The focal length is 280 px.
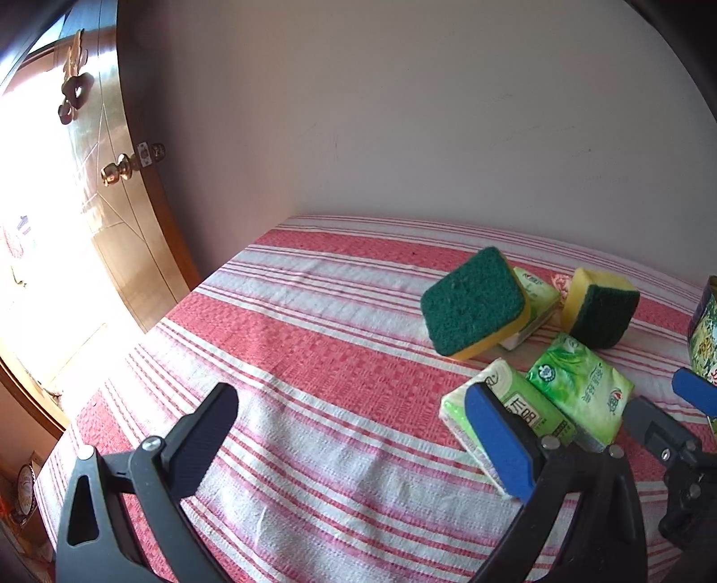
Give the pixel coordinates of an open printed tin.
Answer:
(704, 332)

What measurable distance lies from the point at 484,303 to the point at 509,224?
253 millimetres

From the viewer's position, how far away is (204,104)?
392 millimetres

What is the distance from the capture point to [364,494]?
119mm

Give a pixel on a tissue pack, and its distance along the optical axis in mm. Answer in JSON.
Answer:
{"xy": [538, 296], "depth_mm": 176}

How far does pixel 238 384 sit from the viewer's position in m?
0.189

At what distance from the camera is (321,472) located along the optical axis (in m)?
0.132

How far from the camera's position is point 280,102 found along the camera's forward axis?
34.9cm

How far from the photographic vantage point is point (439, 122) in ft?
0.936

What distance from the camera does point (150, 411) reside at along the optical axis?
17.1 centimetres

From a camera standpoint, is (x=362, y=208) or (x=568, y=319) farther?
(x=362, y=208)

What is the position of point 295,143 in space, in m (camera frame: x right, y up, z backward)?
(-0.091, 0.269, -0.392)

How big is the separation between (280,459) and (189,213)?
0.713 metres

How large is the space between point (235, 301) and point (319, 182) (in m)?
0.256

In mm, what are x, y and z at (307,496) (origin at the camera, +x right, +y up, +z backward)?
(-24, -103, -122)

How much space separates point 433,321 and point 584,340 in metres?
0.124

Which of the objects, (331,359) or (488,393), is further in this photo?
(331,359)

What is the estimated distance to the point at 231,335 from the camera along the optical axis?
23.5 cm

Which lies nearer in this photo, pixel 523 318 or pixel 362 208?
pixel 523 318

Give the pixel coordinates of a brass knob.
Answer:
(118,171)
